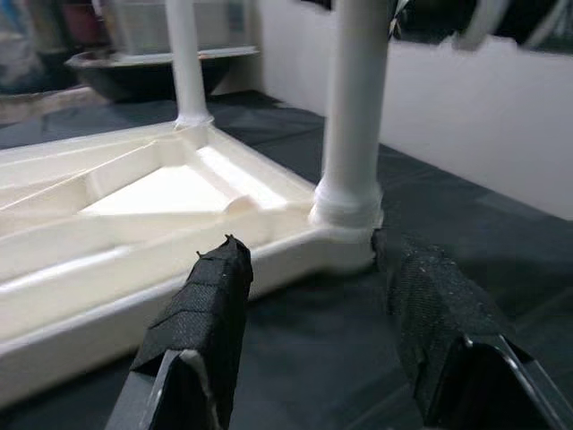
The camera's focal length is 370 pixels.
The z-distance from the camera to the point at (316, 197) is 10.5 in.
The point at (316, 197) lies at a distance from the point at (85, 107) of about 26.4 in.
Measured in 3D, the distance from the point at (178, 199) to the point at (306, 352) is 8.3 in.
